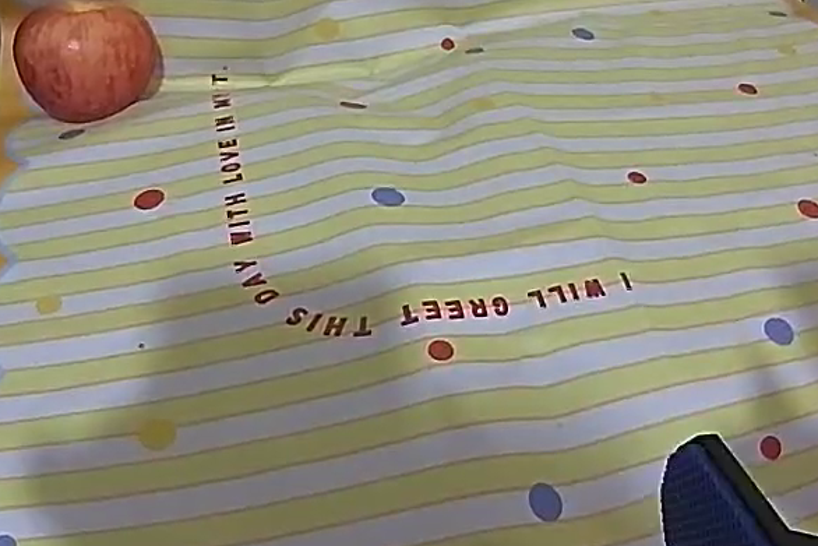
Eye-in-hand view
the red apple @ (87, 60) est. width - 8 centimetres
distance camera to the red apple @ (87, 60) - 45 centimetres
